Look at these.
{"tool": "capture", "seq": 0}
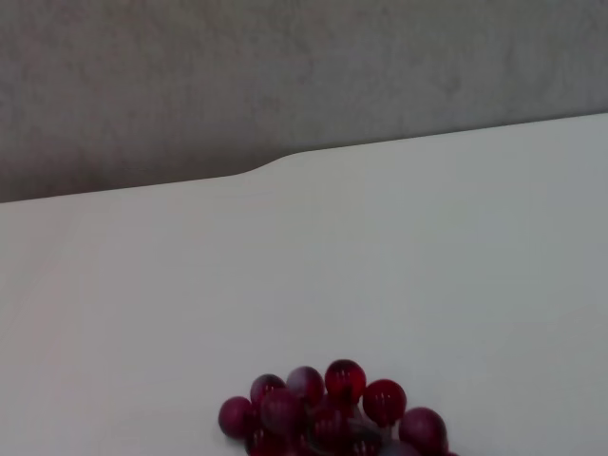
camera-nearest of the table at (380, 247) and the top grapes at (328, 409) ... The top grapes
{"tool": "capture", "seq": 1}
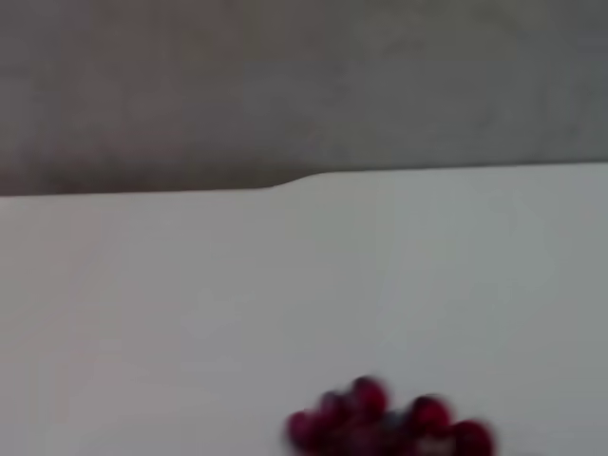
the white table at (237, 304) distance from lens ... 0.37 m
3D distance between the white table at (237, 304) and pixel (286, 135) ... 0.18 m
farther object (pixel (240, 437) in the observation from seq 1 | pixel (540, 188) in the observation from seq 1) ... Pixel (540, 188) in the observation from seq 1
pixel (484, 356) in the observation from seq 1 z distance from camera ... 0.32 m
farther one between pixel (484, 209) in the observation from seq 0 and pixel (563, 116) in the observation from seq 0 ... Pixel (563, 116) in the observation from seq 0
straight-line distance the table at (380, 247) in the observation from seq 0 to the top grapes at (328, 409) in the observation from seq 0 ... 0.15 m
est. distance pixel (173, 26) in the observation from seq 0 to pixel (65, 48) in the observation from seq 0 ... 0.09 m
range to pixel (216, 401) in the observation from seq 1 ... 0.31 m
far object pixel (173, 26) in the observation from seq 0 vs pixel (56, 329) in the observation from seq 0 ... Pixel (173, 26) in the observation from seq 0
